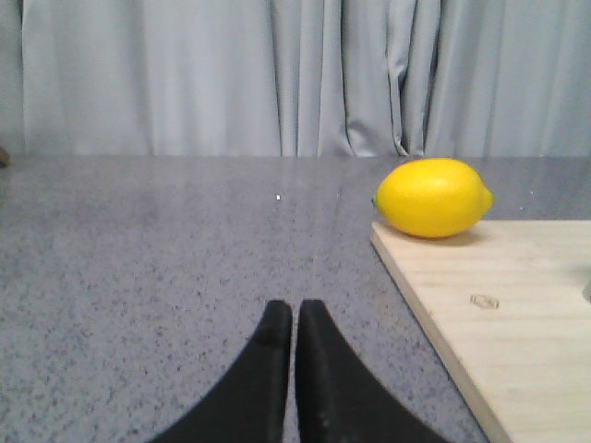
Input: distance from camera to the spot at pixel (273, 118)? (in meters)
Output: Approximately 0.700 m
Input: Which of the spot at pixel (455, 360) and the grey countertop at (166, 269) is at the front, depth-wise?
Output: The spot at pixel (455, 360)
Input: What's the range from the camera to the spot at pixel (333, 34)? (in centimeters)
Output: Approximately 65.1 cm
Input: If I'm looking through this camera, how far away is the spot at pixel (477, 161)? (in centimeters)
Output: Approximately 71.8 cm
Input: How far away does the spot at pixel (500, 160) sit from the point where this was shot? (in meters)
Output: Approximately 0.735 m
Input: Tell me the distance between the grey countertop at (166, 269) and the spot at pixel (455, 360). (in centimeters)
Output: Approximately 22.0 cm
